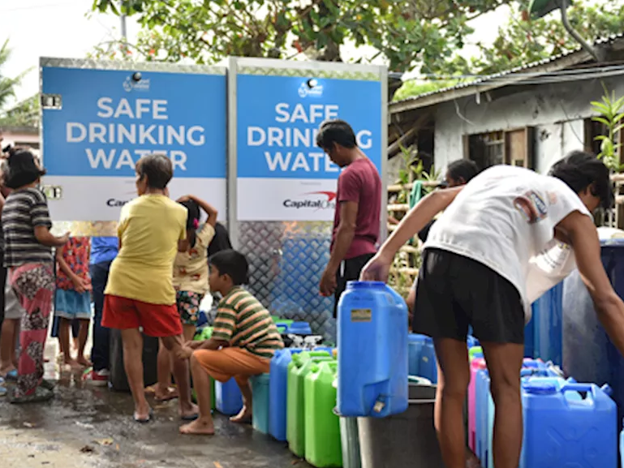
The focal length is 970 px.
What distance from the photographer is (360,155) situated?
21.4 feet

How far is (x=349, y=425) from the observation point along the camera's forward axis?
485 centimetres

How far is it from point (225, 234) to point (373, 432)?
328cm

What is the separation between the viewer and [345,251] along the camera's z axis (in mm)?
6334

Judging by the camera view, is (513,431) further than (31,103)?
No

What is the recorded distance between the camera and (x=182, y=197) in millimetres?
7301

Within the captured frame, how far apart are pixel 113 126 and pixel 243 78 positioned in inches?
45.1

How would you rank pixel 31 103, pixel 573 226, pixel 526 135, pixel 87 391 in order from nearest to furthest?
pixel 573 226, pixel 87 391, pixel 526 135, pixel 31 103

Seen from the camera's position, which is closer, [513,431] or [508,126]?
[513,431]

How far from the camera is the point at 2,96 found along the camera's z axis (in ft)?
123

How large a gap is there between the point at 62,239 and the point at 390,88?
11.3m

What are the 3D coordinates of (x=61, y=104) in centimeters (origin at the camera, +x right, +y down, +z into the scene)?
(-193, -100, 736)

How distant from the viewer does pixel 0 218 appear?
6.93 metres

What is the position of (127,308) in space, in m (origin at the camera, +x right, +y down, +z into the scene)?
(-1.19, 0.48, 6.21)

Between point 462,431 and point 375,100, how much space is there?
179 inches

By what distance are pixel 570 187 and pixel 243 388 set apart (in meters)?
2.73

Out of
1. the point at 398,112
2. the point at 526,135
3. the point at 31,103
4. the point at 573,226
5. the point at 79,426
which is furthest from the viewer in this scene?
the point at 31,103

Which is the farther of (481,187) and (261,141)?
(261,141)

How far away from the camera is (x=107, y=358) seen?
7748 mm

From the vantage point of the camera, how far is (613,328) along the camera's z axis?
3894mm

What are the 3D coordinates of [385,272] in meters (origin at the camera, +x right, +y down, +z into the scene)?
(0.33, 0.17, 4.40)

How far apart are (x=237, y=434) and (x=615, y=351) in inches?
91.7

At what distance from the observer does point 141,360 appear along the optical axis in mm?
6494
